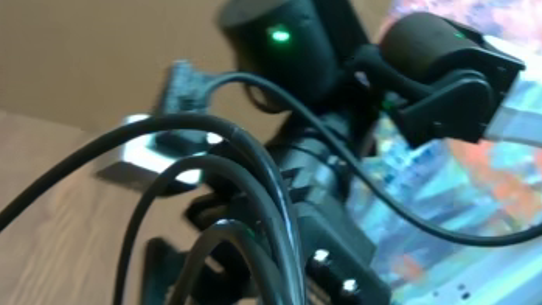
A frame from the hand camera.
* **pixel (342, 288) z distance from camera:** 22.3 centimetres.
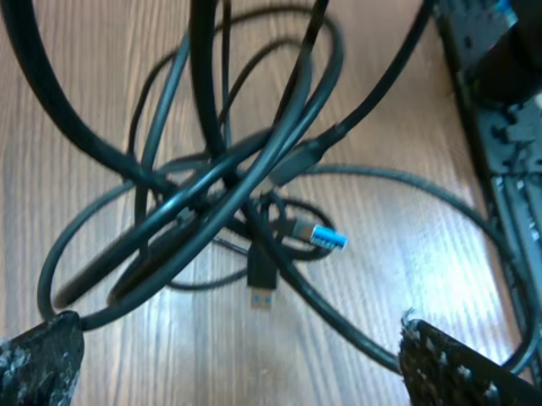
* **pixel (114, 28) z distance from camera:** 41.7 centimetres.
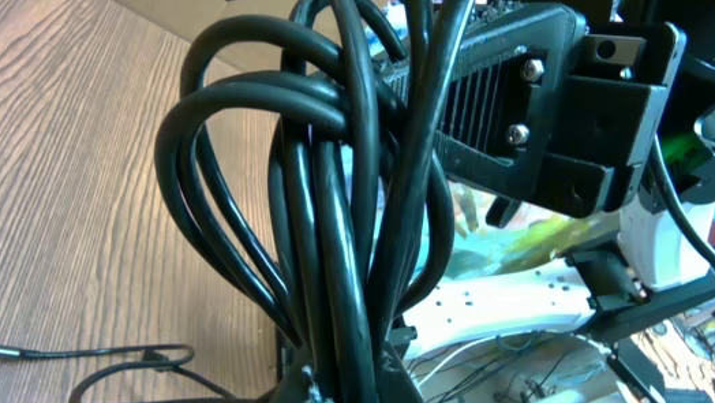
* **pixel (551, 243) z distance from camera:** 143.1 centimetres.
